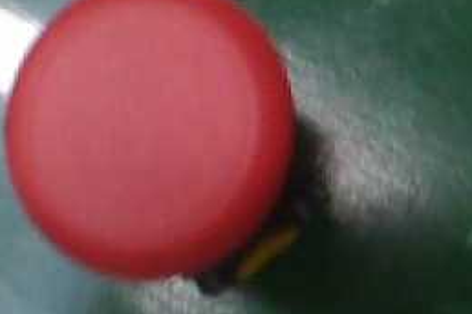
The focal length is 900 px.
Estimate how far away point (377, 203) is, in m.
0.18
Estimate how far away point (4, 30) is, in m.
0.20
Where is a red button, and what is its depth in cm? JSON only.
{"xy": [150, 110], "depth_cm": 11.9}
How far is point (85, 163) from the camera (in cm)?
11.9
